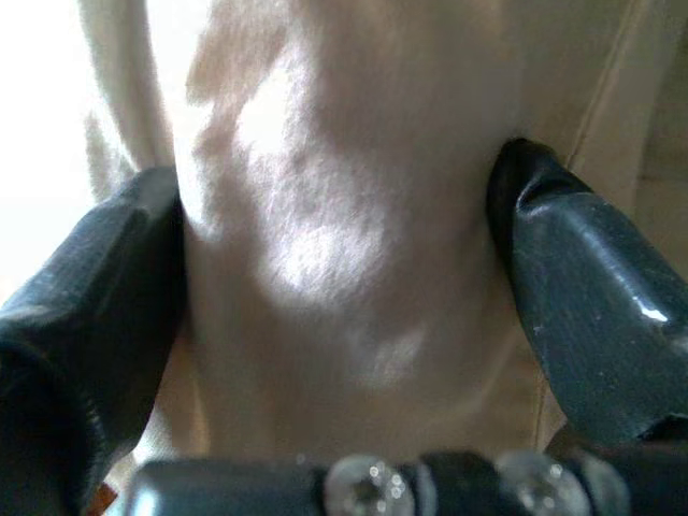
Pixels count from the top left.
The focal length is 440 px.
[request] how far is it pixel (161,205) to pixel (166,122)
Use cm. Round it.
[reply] About 2 cm, straight-line.
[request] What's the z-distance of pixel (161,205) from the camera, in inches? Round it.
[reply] 3 in from the camera.
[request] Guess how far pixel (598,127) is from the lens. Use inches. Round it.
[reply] I'd estimate 4 in.
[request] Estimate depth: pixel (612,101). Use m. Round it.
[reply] Close to 0.09 m.
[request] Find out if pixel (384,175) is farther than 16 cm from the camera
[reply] no
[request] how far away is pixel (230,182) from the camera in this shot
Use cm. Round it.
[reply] 7 cm.
